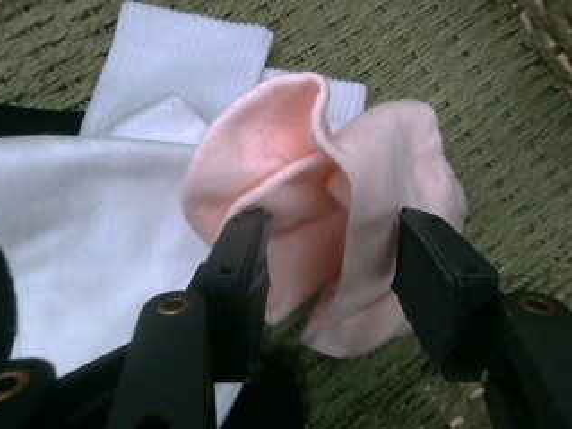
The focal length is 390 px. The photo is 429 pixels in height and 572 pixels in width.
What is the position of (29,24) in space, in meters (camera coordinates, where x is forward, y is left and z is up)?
(0.180, 0.117, 0.087)

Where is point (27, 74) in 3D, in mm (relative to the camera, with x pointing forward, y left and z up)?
(178, 117, 63)

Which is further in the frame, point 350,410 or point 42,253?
point 350,410

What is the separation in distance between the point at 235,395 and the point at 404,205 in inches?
3.83

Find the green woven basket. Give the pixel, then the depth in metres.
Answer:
[497, 135], 0.196 metres

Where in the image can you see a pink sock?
[364, 180]

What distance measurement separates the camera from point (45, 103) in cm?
17.7

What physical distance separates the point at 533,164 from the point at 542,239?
39mm

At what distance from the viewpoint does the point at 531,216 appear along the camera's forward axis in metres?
0.192

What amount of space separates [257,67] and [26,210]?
0.107 meters

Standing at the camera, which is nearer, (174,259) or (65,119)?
(174,259)

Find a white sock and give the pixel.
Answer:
(95, 207)

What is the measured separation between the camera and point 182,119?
0.144m

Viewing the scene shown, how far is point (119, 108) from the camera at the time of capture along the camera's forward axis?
168mm

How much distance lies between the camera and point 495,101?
0.653 ft

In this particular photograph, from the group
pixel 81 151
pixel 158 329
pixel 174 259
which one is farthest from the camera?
pixel 174 259

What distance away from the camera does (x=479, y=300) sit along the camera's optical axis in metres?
0.071

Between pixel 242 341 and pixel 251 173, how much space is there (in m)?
0.040

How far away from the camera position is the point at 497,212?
0.191 metres

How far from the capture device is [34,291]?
0.124 meters
